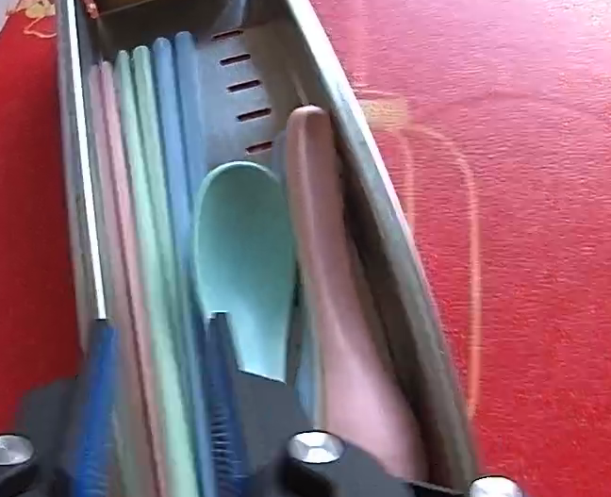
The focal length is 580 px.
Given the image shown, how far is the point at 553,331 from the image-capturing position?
193 mm

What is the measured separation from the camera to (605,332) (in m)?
0.192

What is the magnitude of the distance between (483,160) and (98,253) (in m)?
0.147

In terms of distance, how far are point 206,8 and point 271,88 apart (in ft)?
0.195

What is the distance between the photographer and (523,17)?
252 millimetres

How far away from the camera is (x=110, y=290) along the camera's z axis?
168 mm

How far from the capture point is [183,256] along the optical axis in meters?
0.197

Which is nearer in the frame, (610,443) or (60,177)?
(610,443)

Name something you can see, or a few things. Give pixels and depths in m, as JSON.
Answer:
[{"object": "green chopstick", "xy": [166, 330], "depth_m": 0.188}, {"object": "pink spoon", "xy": [321, 236], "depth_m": 0.187}, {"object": "metal utensil tray", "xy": [391, 217], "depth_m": 0.167}, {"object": "mint spoon", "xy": [245, 255], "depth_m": 0.190}]

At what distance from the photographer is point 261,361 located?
6.89 inches

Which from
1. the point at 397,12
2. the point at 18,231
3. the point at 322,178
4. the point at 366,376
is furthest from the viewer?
the point at 397,12

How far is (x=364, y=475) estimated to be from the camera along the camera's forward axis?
0.080 metres

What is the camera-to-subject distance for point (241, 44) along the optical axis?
0.245m

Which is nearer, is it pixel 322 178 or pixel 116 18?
pixel 322 178

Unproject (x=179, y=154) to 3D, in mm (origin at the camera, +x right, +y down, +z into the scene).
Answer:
(-48, -36, 218)

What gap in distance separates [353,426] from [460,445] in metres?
0.031

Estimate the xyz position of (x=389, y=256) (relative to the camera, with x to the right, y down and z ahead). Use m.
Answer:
(0.024, 0.003, 0.165)

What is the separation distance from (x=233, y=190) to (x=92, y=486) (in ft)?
0.432
